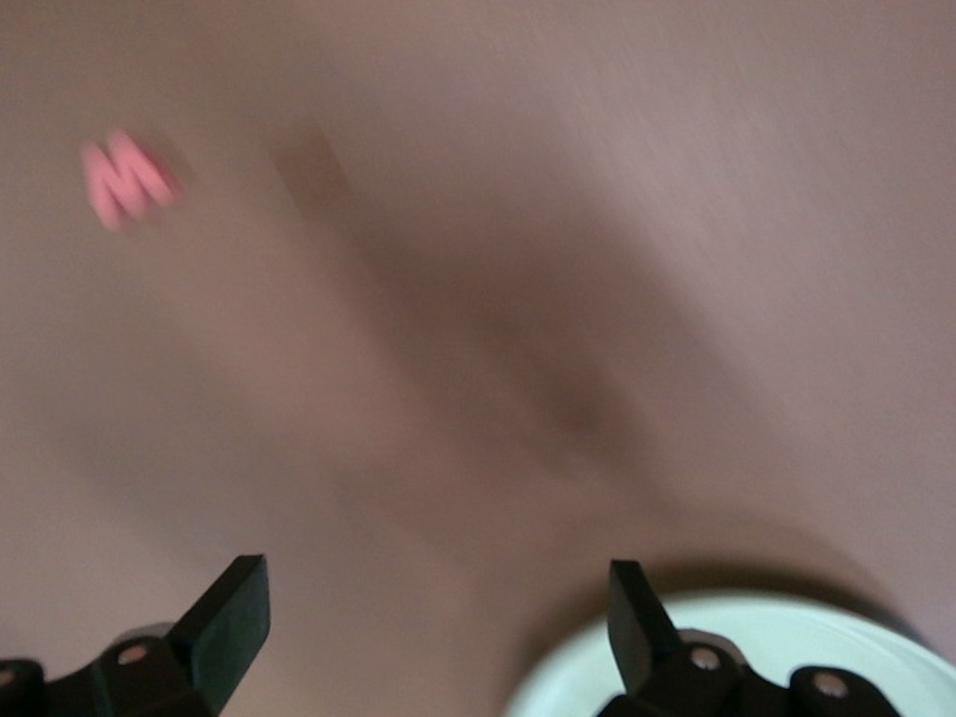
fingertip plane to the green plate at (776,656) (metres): 0.06
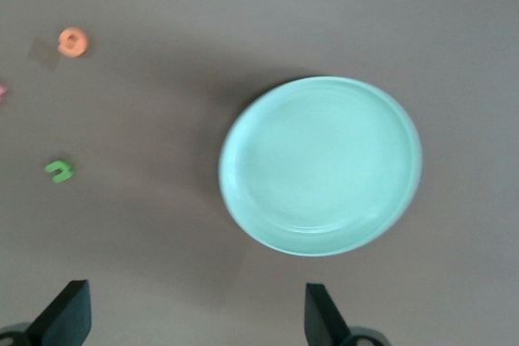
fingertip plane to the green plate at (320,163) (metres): 0.23
